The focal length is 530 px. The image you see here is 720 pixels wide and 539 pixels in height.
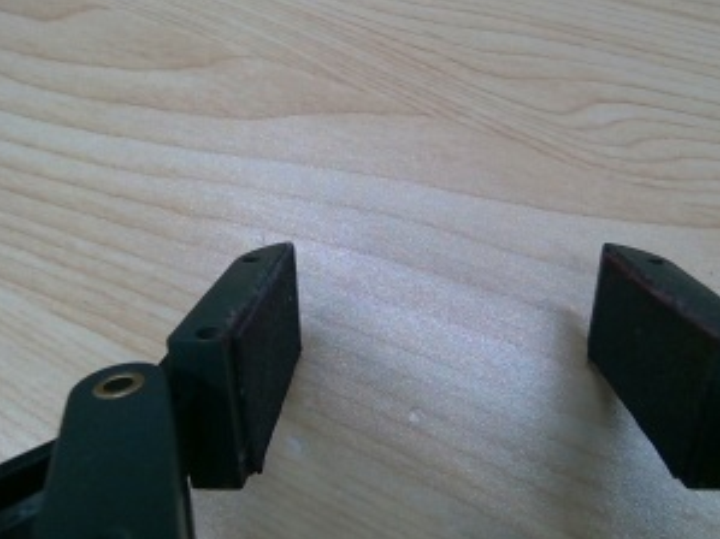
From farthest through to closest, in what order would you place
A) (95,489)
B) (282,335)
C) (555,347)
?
(555,347) → (282,335) → (95,489)

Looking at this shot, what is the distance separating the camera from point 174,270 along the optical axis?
122 mm

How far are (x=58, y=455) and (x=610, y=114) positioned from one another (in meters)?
0.142

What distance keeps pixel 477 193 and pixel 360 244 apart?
1.26 inches

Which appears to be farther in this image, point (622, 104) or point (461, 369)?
point (622, 104)

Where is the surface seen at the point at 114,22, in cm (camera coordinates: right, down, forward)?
(-7.4, -7.5, 16.4)

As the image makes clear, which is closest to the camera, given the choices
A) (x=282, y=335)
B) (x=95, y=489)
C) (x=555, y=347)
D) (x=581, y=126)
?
(x=95, y=489)

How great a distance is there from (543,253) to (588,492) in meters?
0.051

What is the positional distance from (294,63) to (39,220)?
77 mm

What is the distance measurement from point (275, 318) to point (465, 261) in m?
0.052

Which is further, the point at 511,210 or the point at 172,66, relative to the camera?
the point at 172,66

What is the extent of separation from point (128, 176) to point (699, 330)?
0.127 m

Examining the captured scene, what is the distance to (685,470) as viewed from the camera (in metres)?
0.068

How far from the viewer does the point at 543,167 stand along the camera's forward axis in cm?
12.9

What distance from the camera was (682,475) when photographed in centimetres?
6.8

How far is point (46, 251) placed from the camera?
0.126 meters

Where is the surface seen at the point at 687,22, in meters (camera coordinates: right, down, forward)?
(0.101, -0.076, 0.152)

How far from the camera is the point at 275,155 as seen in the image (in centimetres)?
13.6

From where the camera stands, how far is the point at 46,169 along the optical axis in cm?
13.8

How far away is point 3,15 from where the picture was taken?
16.8 cm

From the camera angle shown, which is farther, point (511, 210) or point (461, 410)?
point (511, 210)

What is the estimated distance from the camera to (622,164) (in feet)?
0.421

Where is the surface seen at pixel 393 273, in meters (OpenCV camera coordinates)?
(0.008, 0.001, 0.118)
